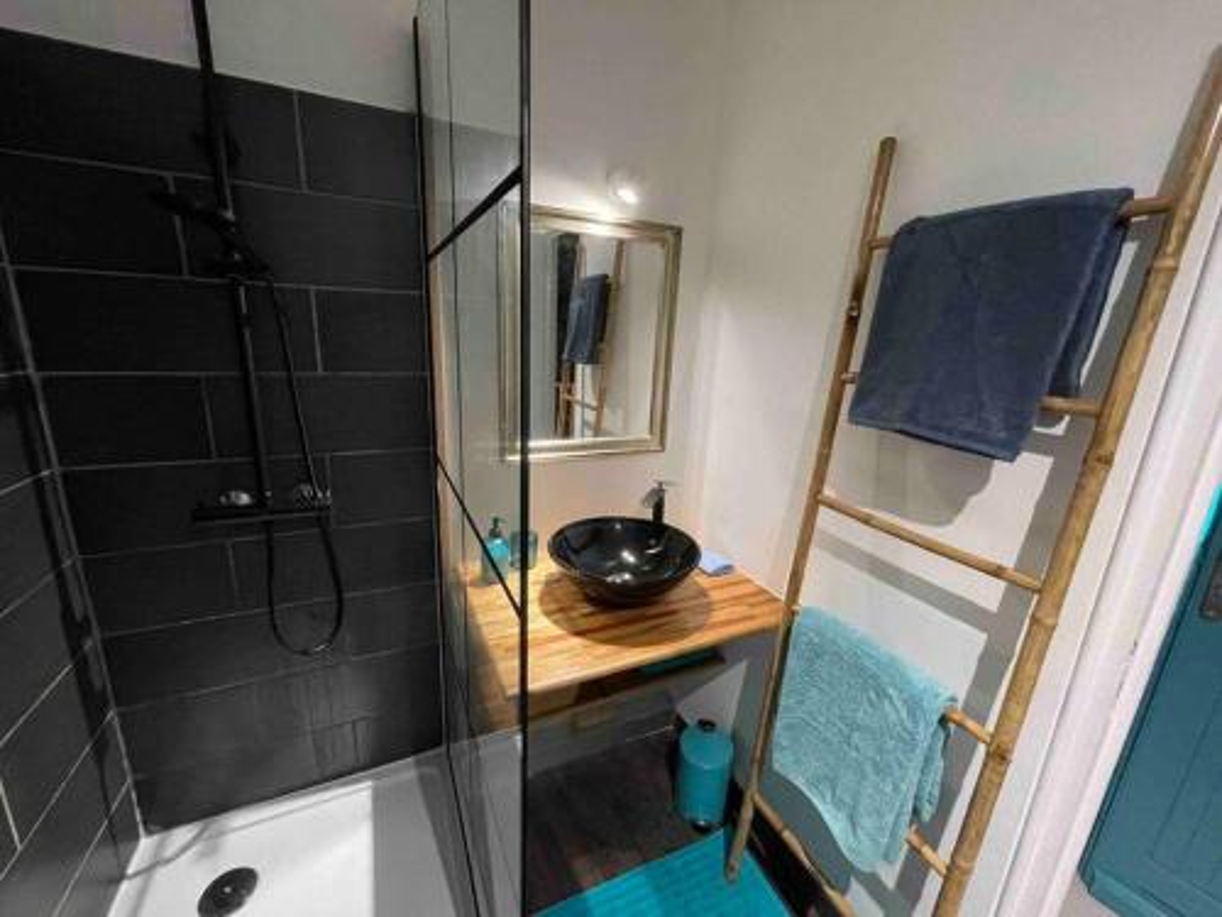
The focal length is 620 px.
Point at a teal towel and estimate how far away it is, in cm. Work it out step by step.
Position in the image: (859, 737)
Opposite edges: (822, 612), (895, 859)
Span in the image = sqrt((895 - 822)**2 + (859 - 612)**2) = 258 px
Real span ~ 49.4 cm
Depth = focal length * real span / span in the image = 620 * 49.4 / 258 = 118.7 cm
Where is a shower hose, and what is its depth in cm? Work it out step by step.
Position in the image: (306, 492)
Opposite edges: (267, 277), (311, 654)
Span in the image = sqrt((311 - 267)**2 + (654 - 277)**2) = 380 px
Real span ~ 83.0 cm
Depth = focal length * real span / span in the image = 620 * 83.0 / 380 = 135.4 cm
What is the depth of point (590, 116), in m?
1.39
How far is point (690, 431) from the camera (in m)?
1.72
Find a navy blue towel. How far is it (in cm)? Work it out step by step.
Position in the image: (988, 319)
Opposite edges: (881, 429), (1113, 189)
Span in the image = sqrt((1113 - 881)**2 + (429 - 189)**2) = 334 px
Real span ~ 52.0 cm
Depth = focal length * real span / span in the image = 620 * 52.0 / 334 = 96.5 cm
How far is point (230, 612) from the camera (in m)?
1.39
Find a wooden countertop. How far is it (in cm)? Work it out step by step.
Position in the image: (609, 629)
Opposite edges: (480, 641), (780, 610)
Span in the image = sqrt((780 - 480)**2 + (641 - 610)**2) = 302 px
Real span ~ 66.3 cm
Depth = focal length * real span / span in the image = 620 * 66.3 / 302 = 136.1 cm
